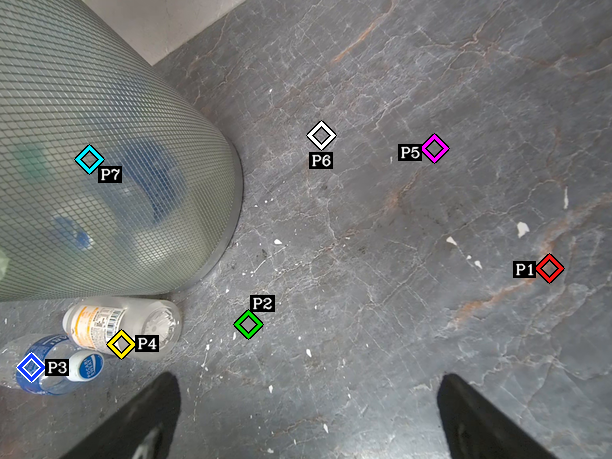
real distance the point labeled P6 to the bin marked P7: 19.7cm
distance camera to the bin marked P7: 17.5cm
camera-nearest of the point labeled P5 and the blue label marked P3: The point labeled P5
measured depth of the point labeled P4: 26.5cm
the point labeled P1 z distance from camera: 18.5cm
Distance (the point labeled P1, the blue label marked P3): 51.5cm
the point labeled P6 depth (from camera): 28.6cm
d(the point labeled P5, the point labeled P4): 34.3cm
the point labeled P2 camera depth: 27.5cm
